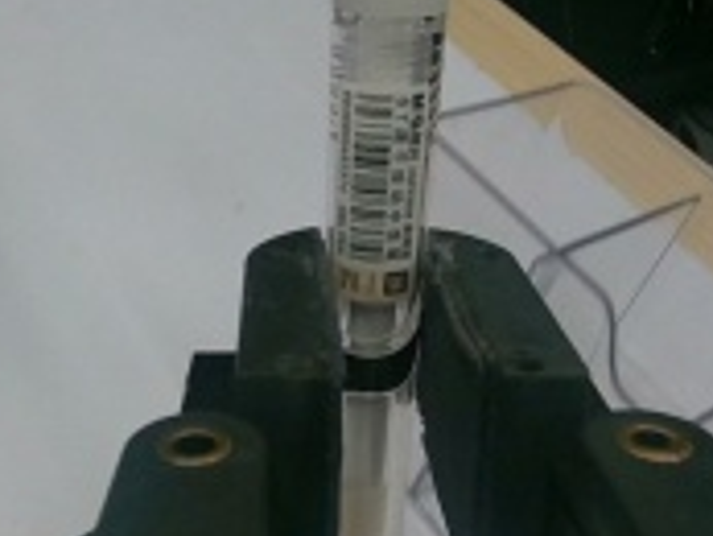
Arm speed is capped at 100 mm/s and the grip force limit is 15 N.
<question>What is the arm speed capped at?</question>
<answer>100 mm/s</answer>
<question>Which is farther from the spot the photo was taken from, the spot at pixel x=26, y=364 or the pen seen at x=381, y=150? Format: JSON</question>
<answer>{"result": "spot at pixel x=26, y=364"}</answer>
<question>Which of the spot at pixel x=113, y=327 and the spot at pixel x=496, y=39 is at the front, depth-wise? Format: JSON</question>
<answer>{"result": "spot at pixel x=113, y=327"}</answer>
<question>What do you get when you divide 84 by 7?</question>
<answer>Dividing 84 by 7 gives 12.</answer>
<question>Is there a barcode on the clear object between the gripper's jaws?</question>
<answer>Yes, there is.</answer>
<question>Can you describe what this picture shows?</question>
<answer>A dark two-jaw gripper is around a clear, pen-like tube with a printed label, above a white surface with a bent wire object and a light wooden edge to the right.</answer>
